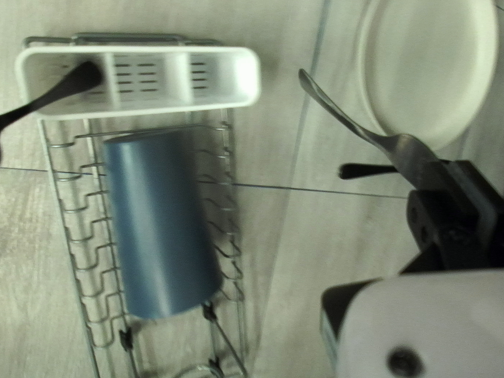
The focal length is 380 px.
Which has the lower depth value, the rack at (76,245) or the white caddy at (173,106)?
The white caddy.
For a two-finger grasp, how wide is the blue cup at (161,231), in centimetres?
Around 7.5 centimetres.
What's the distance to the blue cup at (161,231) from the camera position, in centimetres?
Around 30.8 centimetres.
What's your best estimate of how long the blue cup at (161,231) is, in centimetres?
Around 15.1 centimetres.
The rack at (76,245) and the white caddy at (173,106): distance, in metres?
Around 0.184 metres.
